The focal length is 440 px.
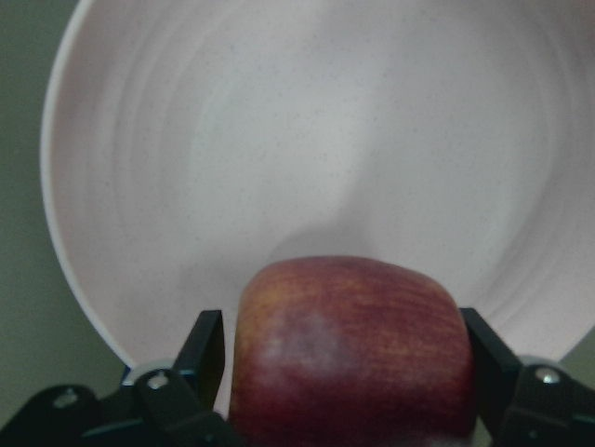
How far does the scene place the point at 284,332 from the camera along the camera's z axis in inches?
4.46

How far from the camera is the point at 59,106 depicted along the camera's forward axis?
0.120 metres

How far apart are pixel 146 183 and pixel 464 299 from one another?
13.2cm

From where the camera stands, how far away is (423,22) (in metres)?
0.142

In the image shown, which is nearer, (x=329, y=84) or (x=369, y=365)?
(x=369, y=365)

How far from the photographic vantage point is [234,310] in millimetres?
168

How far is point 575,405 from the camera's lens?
3.73 inches

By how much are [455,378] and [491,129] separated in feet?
0.296

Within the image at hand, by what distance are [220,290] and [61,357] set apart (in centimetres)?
7.5

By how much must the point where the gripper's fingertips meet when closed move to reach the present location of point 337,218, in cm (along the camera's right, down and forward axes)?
(0.0, -4.0, 0.4)

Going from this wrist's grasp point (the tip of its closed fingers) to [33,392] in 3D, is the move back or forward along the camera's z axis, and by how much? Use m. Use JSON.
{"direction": "forward", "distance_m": 0.022}

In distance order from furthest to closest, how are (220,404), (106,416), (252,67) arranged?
(220,404) → (252,67) → (106,416)

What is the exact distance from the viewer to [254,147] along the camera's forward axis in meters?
0.151

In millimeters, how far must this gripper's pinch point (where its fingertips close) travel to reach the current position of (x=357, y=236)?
35

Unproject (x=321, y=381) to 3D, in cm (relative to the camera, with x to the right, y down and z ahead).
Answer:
(0.4, 4.0, 10.9)

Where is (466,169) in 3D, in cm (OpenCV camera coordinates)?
(6.0, -2.0, 16.1)

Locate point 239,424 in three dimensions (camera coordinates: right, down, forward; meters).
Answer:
(-0.017, 0.053, 0.114)

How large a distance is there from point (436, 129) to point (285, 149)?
5.4 centimetres

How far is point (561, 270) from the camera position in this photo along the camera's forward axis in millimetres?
167

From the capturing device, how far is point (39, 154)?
5.90 inches

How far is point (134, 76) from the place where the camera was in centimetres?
13.2

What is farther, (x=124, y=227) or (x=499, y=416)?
(x=124, y=227)

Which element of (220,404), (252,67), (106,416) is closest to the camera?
(106,416)

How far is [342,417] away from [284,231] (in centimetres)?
7.2

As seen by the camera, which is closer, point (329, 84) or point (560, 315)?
point (329, 84)

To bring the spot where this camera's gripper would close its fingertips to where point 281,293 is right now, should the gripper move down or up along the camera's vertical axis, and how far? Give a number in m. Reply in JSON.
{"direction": "up", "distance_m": 0.019}

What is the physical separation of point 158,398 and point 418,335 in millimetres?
66
